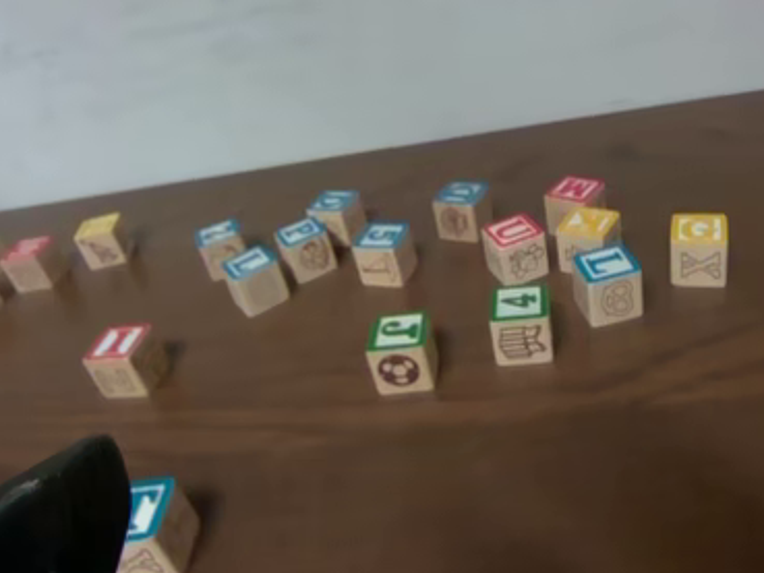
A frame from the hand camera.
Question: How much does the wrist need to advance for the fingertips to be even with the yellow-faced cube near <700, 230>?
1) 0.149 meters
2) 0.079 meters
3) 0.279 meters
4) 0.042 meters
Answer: 3

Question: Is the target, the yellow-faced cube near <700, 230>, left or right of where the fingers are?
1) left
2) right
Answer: 2

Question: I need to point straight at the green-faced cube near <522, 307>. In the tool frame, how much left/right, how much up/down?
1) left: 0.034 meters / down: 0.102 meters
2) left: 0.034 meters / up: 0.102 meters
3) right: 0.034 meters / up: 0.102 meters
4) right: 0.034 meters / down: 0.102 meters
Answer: 4

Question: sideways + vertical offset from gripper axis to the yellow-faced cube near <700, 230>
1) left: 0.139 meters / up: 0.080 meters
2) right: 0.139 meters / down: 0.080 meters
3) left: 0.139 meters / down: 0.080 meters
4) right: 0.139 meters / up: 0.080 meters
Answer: 2

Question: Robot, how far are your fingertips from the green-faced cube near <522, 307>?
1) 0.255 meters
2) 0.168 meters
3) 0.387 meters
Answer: 1

